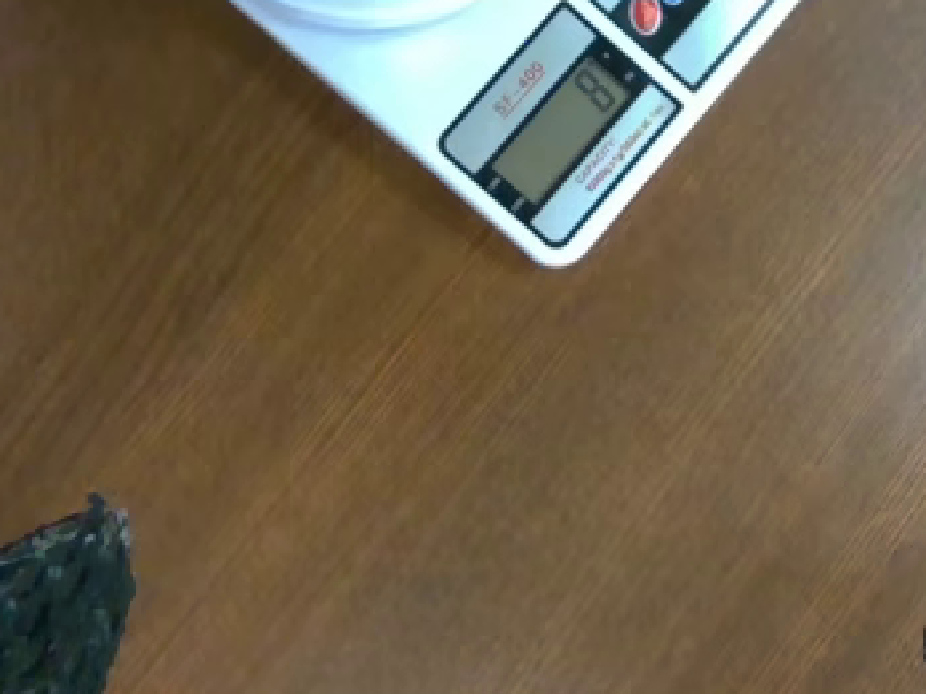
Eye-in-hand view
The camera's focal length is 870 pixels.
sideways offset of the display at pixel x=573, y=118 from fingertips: Right 0.9 cm
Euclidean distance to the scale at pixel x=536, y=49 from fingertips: 22.8 cm
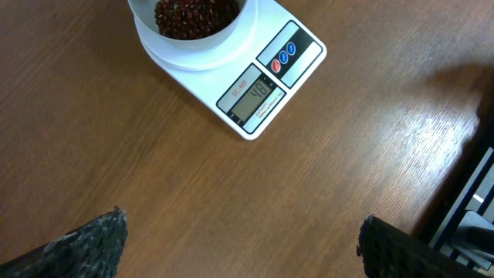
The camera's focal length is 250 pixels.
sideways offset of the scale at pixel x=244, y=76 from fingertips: Left 0.4 cm
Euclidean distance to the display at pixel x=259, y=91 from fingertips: 22.2 cm
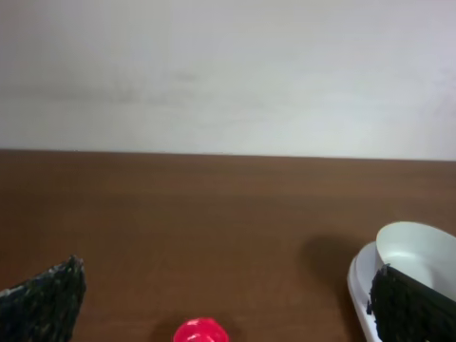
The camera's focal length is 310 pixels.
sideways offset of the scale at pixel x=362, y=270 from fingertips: Right 16.3 cm
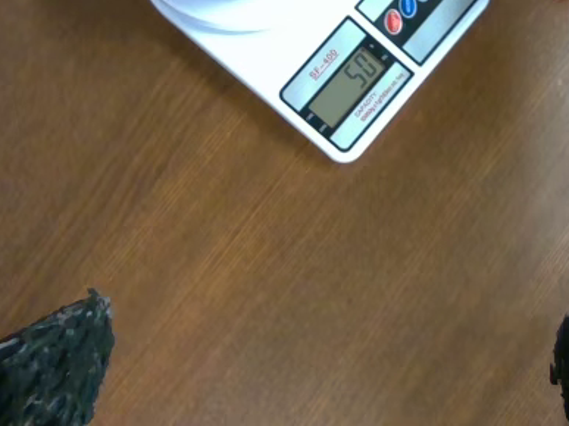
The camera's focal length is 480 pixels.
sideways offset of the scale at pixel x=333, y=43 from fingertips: Left 0.5 cm
